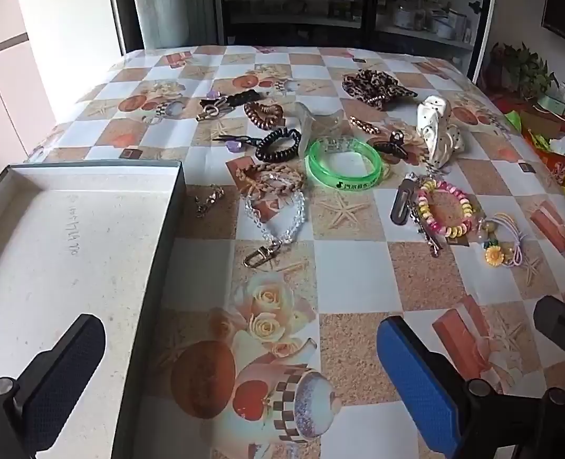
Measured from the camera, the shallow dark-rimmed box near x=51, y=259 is 22.2 centimetres away.
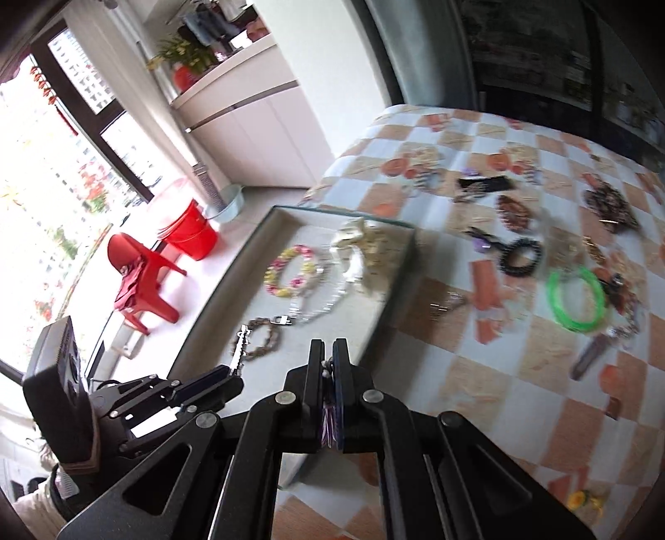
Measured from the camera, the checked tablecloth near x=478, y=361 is 19.2 centimetres away.
